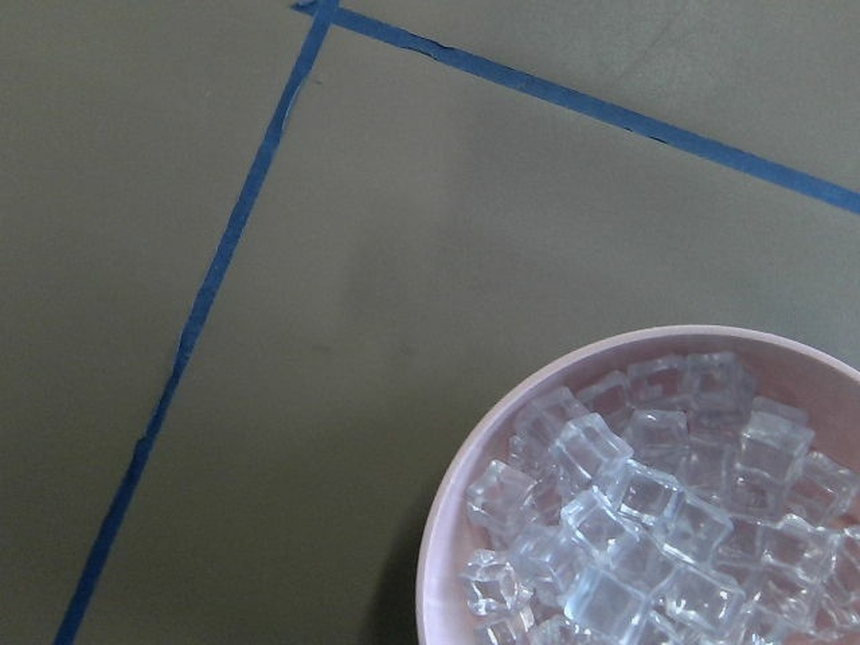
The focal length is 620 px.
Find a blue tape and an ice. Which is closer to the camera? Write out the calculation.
Blue tape: at (733, 157), depth ~ 31.9 cm
Ice: at (493, 585), depth ~ 27.3 cm
Comparison: 27.3 < 31.9
Answer: ice
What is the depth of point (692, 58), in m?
0.322
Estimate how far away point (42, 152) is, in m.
0.350
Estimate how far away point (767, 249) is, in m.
0.316
